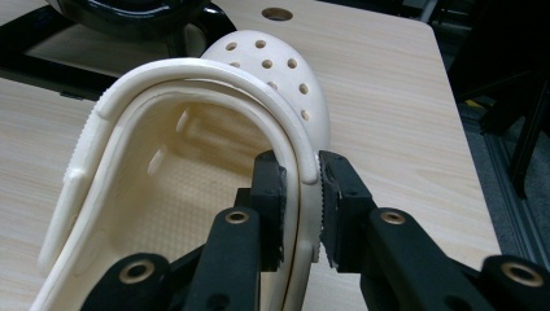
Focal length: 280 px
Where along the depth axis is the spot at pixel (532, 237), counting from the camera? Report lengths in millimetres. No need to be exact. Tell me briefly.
The depth is 954 mm.
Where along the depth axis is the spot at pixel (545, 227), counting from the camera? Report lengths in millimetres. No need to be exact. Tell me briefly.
The depth is 986 mm.
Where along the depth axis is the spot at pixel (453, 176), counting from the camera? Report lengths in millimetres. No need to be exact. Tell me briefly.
The depth is 258 mm.
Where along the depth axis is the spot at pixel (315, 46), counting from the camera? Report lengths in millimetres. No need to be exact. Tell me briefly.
The depth is 389 mm.
